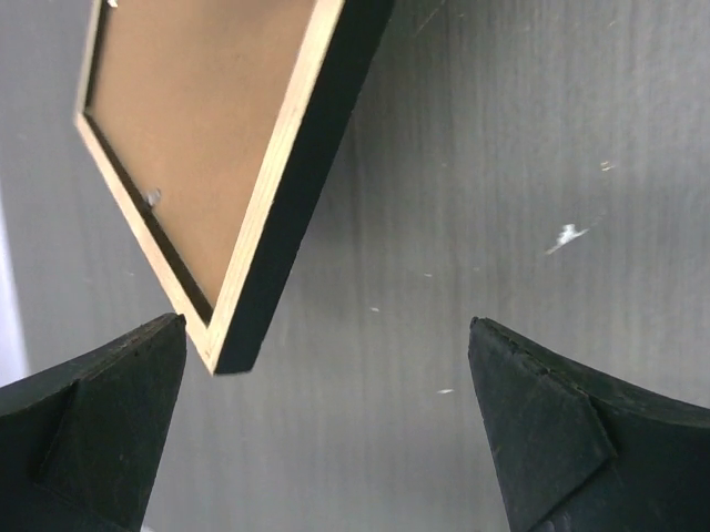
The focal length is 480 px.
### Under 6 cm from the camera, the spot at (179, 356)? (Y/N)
N

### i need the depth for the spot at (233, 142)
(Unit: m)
roughly 0.222 m

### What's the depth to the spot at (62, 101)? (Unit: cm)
roughly 44.8 cm

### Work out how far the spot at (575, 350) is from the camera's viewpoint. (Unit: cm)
roughly 26.6 cm

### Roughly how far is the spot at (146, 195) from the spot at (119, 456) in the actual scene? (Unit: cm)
roughly 22.9 cm

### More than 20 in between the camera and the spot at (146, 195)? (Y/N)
N

